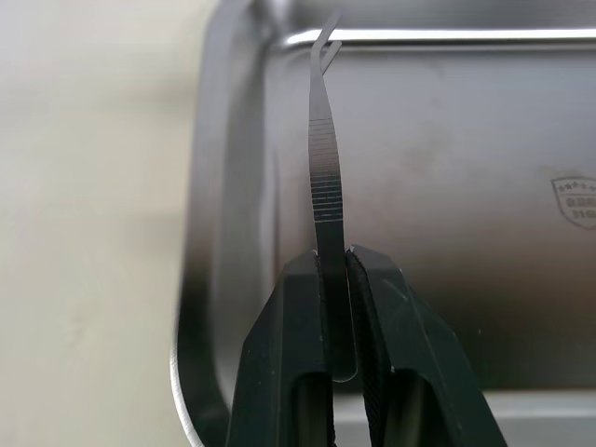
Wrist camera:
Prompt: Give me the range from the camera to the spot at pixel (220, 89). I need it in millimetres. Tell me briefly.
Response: Approximately 167 mm.

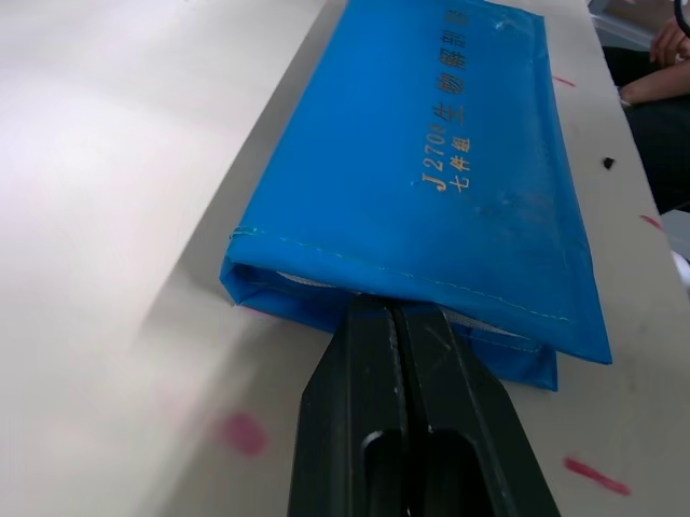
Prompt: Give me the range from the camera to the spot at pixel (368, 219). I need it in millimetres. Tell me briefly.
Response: Approximately 94 mm.

